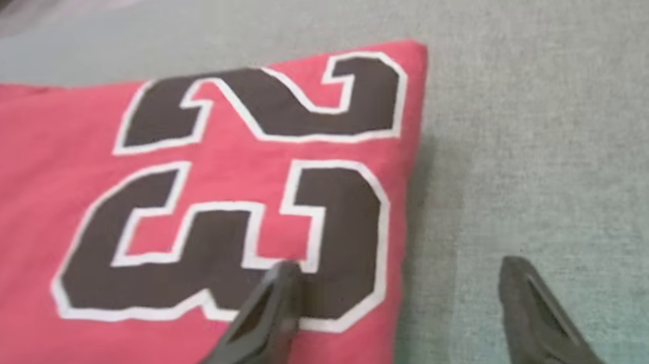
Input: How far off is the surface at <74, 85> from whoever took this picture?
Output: ~30.3 centimeters
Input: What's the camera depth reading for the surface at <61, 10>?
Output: ~187.3 centimeters
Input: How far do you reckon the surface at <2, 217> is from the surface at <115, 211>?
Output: ~4.5 centimeters
